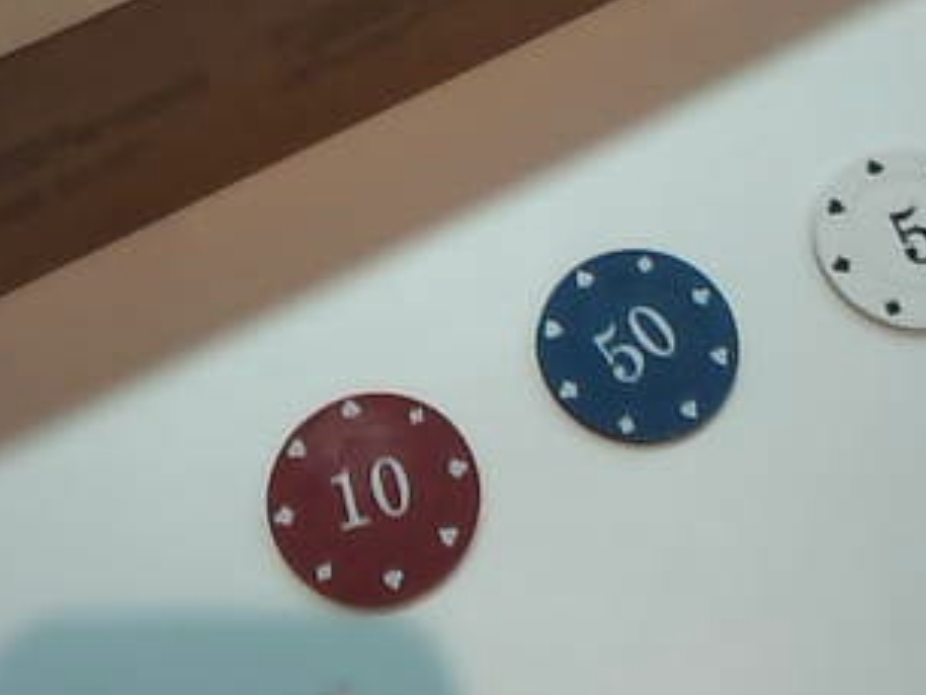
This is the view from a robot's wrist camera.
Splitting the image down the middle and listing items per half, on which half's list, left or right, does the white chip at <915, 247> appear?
right

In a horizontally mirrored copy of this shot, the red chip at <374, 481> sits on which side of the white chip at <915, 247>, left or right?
right

